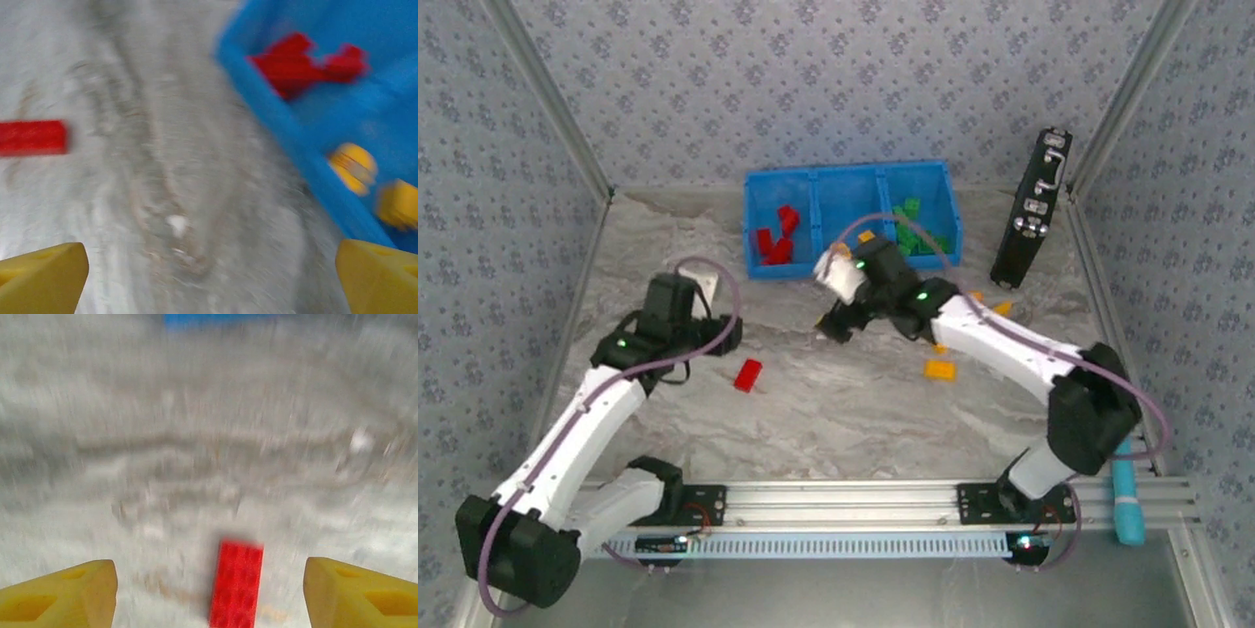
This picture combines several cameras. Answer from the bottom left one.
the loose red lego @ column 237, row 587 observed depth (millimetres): 229
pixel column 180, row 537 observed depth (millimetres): 251
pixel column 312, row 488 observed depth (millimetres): 270
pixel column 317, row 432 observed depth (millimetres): 281
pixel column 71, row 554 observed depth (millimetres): 240
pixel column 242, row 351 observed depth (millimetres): 292
